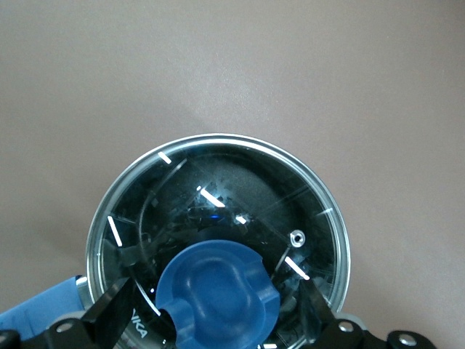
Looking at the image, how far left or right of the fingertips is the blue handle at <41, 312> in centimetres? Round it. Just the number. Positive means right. -12
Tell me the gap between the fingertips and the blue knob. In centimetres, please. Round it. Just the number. 2
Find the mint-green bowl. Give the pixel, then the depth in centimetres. Not in this picture
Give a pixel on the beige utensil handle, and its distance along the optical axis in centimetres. Beige utensil handle not visible
